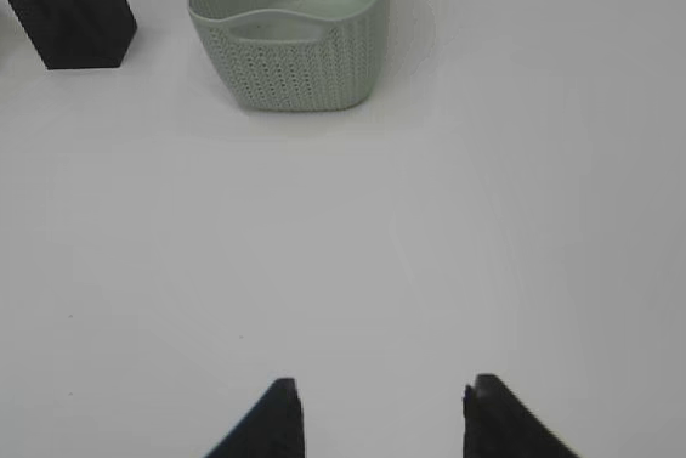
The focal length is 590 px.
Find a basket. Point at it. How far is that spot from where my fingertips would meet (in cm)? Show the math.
Where the fingertips would meet: pixel (380, 393), depth ≈ 12.1 cm
Basket: pixel (289, 51), depth ≈ 45.0 cm
Forward = object depth - fingertip depth = 45.0 - 12.1 = 32.9 cm
Right of the fingertips ≈ -7.2 cm
Down from the fingertips ≈ -18.9 cm
Total distance = sqrt(forward^2 + right^2 + down^2) = sqrt(32.9^2 + (-7.2)^2 + (-18.9)^2) = 38.6 cm
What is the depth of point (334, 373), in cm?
36.4
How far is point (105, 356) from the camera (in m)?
0.38
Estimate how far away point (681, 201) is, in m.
0.43
